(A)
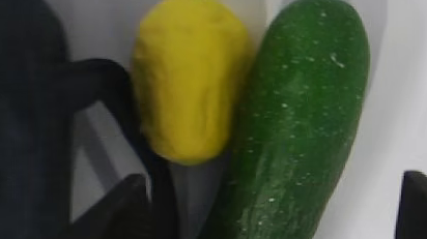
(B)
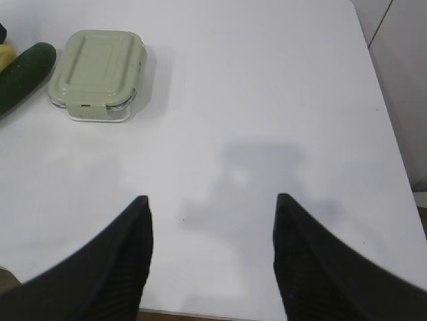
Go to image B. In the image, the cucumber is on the left.
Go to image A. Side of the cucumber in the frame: right.
